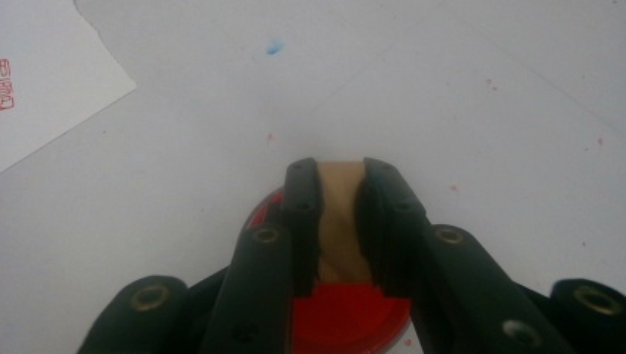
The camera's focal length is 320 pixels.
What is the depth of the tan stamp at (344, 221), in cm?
9.5
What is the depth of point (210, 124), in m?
0.167
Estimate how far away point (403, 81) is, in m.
0.193
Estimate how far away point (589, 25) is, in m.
0.234
